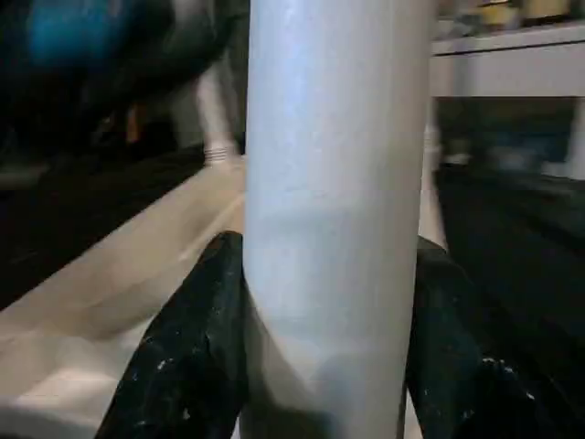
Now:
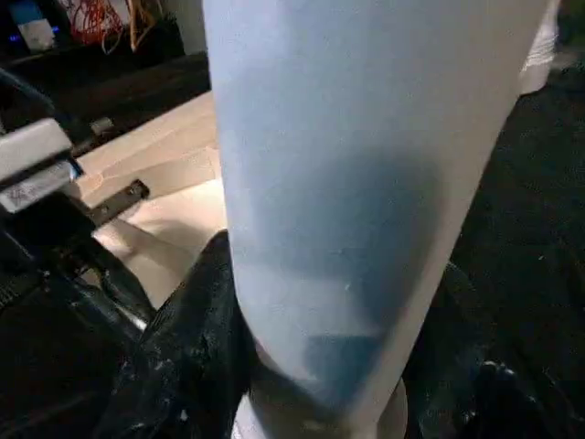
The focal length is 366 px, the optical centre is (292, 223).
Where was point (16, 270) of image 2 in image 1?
out of view
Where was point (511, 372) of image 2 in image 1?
on the gripper
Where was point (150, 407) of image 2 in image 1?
on the gripper
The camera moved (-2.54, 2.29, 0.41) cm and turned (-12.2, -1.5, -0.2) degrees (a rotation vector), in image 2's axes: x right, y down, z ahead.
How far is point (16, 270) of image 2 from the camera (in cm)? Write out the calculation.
Same point in image 1: out of view, so can't triangulate
Estimated depth ≈ 19.8 cm
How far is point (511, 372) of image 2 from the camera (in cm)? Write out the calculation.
Same point in image 1: it moves with the camera, so can't triangulate
Estimated depth ≈ 5.6 cm
